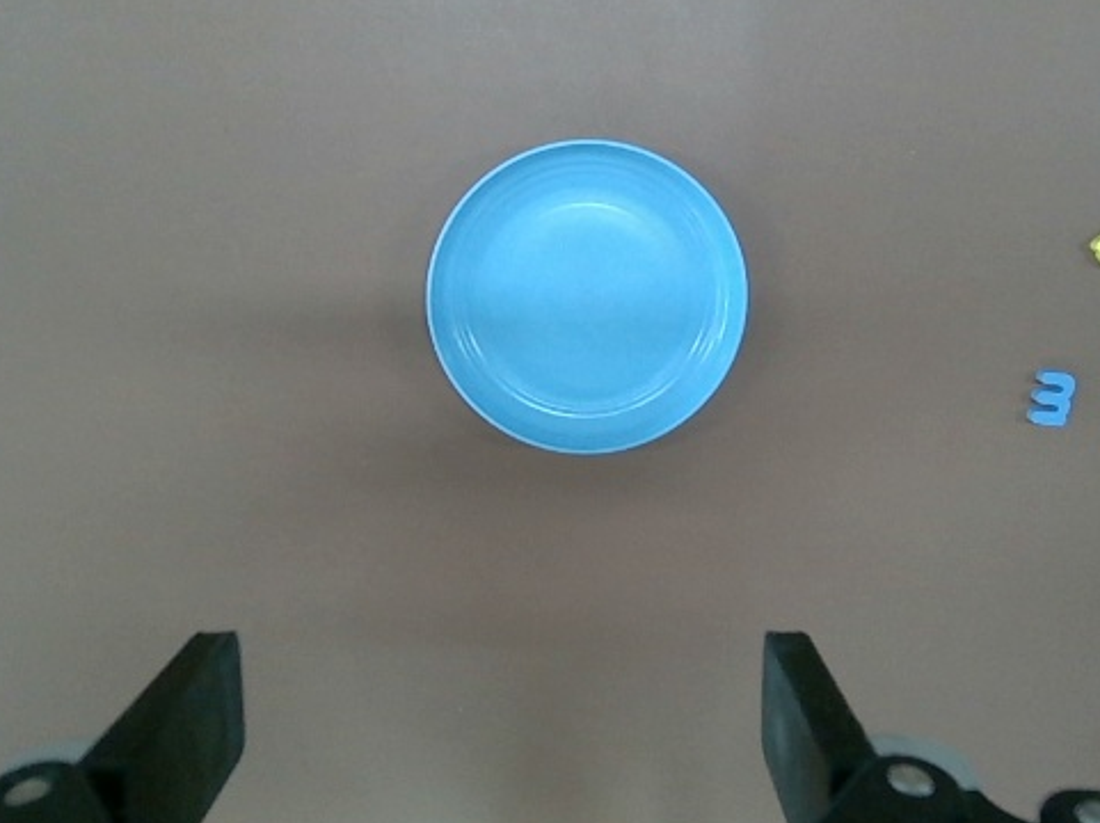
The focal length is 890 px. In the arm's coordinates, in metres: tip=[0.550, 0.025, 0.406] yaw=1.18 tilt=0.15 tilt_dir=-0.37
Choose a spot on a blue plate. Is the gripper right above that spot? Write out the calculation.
Blue plate: at (586, 282)
Spot straight below the gripper: (540, 265)
Offset right in the picture ≈ 0.029 m
Offset up in the picture ≈ -0.012 m
Picture right, in the arm's axes = (cos(yaw), sin(yaw)) = (cos(1.18), sin(1.18)) = (0.381, 0.925)
Picture up, in the arm's axes = (-sin(yaw), cos(yaw)) = (-0.925, 0.381)
Move = offset right × picture right + offset up × picture up = 0.029 × (0.381, 0.925) + (-0.012) × (-0.925, 0.381) = (0.022, 0.022) m
Target = tip + move = (0.550, 0.025) + (0.022, 0.022) = (0.572, 0.047) m
Length of the move = √(0.022² + 0.022²) = 0.031 m
Lined up (within 0.02 m)? 0.031 ≥ 0.02, so no
